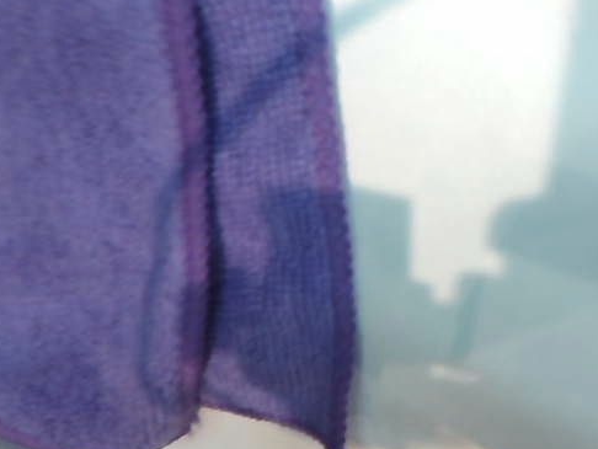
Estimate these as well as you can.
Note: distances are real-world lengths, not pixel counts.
Query: Quick check: how far is point 139,102 from point 447,425?
Result: 4 inches
Query: please estimate depth for point 295,32
Result: 4 inches
Query: If I'm looking through this camera, how far away is point 139,102?
Result: 4 inches
Query: Between point 99,151 and point 319,46, what's the distance?
Result: 2 inches
Query: please estimate depth for point 481,289
Result: 4 inches
Query: What is the distance between the camera and point 99,151?
Result: 5 inches
Query: Depth of point 502,439 from the viewer?
Result: 4 inches
Query: Quick one: depth of point 447,425?
Result: 5 inches
